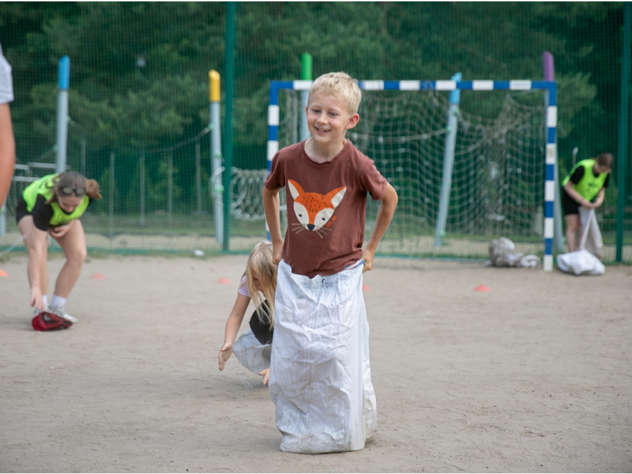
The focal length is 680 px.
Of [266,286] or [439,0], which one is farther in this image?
[439,0]

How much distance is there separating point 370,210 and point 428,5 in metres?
7.33

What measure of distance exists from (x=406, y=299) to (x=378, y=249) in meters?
5.10

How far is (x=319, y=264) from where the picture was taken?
2.87m

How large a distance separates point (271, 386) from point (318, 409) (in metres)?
0.23

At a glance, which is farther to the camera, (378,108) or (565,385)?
(378,108)

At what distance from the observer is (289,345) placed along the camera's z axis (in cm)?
286

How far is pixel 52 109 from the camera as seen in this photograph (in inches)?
816

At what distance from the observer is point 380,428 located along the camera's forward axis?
3199 mm

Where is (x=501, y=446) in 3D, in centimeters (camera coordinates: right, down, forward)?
(79, 90, 293)

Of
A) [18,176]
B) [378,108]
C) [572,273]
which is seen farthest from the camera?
[18,176]

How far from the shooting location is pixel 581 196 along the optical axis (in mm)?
9725

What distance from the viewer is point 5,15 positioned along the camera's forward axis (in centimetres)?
1931

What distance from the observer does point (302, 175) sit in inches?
114

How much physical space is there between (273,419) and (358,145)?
412 inches

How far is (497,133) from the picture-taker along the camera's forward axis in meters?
12.0

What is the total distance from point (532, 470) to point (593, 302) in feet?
15.4

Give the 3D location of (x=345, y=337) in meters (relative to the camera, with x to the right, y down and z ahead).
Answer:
(0.12, 0.41, 2.82)

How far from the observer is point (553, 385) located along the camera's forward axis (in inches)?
155

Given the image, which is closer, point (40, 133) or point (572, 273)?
point (572, 273)

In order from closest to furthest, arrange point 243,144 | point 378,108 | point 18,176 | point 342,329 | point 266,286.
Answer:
point 342,329 < point 266,286 < point 378,108 < point 18,176 < point 243,144

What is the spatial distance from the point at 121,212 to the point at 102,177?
1.32 meters

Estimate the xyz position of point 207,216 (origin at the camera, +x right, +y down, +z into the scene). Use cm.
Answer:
(-271, -52, 1692)
